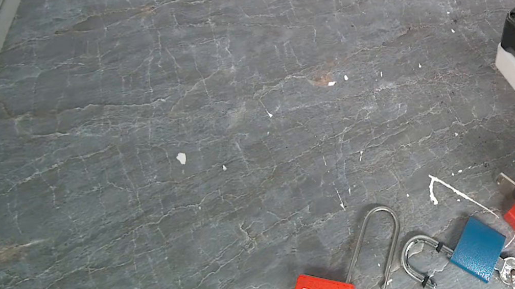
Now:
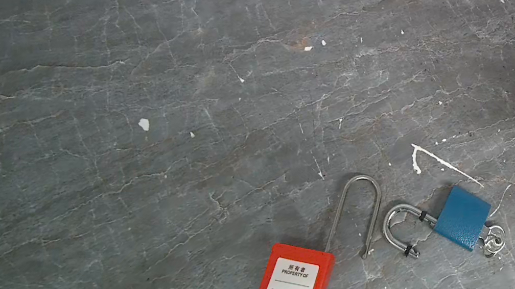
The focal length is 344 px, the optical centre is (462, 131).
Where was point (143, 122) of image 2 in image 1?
[181, 156]
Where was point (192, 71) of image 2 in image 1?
[225, 107]
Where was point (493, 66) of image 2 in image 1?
[507, 97]
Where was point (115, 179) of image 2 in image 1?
[154, 210]
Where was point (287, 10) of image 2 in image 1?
[313, 47]
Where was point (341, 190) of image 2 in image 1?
[361, 221]
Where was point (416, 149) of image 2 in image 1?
[433, 180]
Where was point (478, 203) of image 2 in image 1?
[493, 234]
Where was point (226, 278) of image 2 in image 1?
out of view
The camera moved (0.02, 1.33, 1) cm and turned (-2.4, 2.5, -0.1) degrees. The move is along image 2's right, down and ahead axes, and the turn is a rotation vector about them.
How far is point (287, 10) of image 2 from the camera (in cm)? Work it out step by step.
In image 1: (313, 47)
Lens distortion: small, but non-square pixels can throw off triangulation
Estimated depth ≈ 32.0 cm
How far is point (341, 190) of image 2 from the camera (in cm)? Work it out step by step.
In image 1: (361, 221)
Lens distortion: small, but non-square pixels can throw off triangulation
Estimated depth ≈ 27.0 cm
